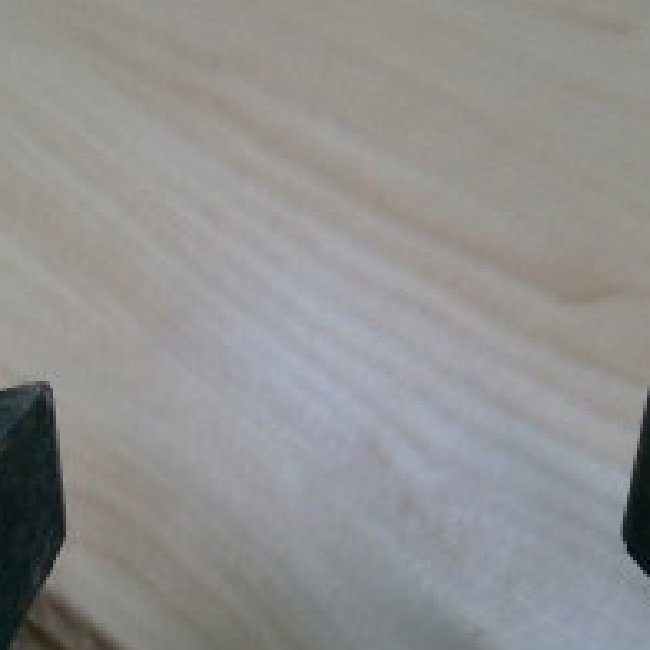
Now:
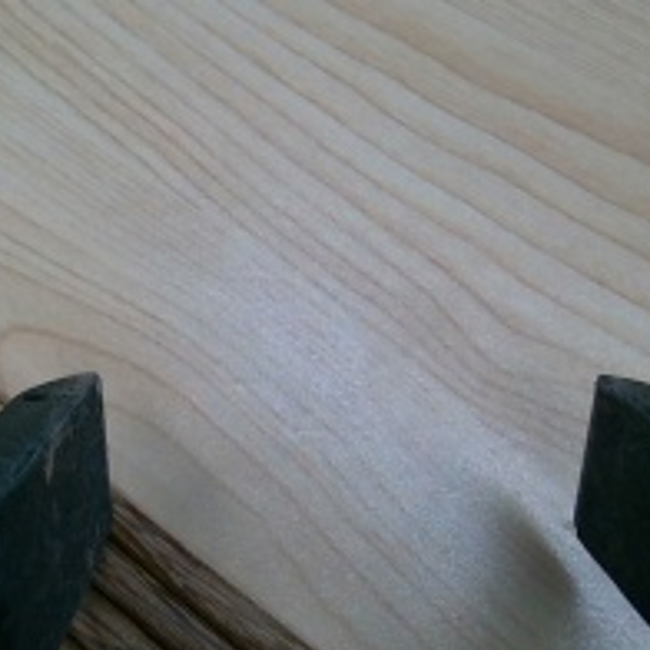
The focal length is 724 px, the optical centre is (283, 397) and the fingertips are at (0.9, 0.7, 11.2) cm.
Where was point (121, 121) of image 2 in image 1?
[85, 274]
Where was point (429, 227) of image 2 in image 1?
[355, 364]
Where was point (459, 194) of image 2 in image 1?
[382, 330]
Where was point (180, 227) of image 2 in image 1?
[138, 371]
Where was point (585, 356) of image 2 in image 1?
[492, 477]
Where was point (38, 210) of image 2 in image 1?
[14, 360]
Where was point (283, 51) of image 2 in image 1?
[227, 202]
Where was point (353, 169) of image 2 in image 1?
[289, 311]
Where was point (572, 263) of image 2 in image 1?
[481, 391]
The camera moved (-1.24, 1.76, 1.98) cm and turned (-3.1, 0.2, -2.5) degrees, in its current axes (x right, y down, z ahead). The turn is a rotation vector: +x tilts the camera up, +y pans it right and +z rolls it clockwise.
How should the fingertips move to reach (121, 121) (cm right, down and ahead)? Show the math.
Match in image 1: (85, 274)
Lens distortion: small
Without the rotation = (85, 274) rotated by (3.1, -0.2, 2.5) degrees = (87, 224)
Parallax in y = 224 − 121 = 103 px
Pixels from centre = 224 − 397 = -173 px
Depth = (focal length × move down − pixels from centre × move ahead) / parallax = (724 × 1.76 − (-173) × 1.98) / 103 = (1274.24 − (-342.54)) / 103 = 1616.78 / 103 = 15.7 cm
Right of the camera = (x − centre x) × depth / focal length = (121 − 283) × 15.7 / 724 = -3.5 cm
Down from the camera = (y − centre y) × depth / focal length = (121 − 397) × 15.7 / 724 = -6.0 cm
Offset = (right, down, depth) − fingertips = (-3.5, -6.0, 15.7) − (0.9, 0.7, 11.2) = (-4.4, -6.7, 4.5) cm
If I closed now, would that point be between the fingertips? no
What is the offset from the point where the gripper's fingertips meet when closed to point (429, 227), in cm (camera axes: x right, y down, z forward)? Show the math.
Match in image 1: (355, 364)
Lens distortion: small
Without the rotation = (355, 364) rotated by (3.1, -0.2, 2.5) degrees = (355, 328)
Parallax in y = 328 − 227 = 101 px
Pixels from centre = 328 − 397 = -69 px
Depth = (focal length × move down − pixels from centre × move ahead) / parallax = (724 × 1.76 − (-69) × 1.98) / 101 = (1274.24 − (-136.62)) / 101 = 1410.86 / 101 = 14.0 cm
Right of the camera = (x − centre x) × depth / focal length = (429 − 283) × 14.0 / 724 = 2.8 cm
Down from the camera = (y − centre y) × depth / focal length = (227 − 397) × 14.0 / 724 = -3.3 cm
Offset = (right, down, depth) − fingertips = (2.8, -3.3, 14.0) − (0.9, 0.7, 11.2) = (1.9, -4.0, 2.8) cm
If I closed now, would that point be between the fingertips? no
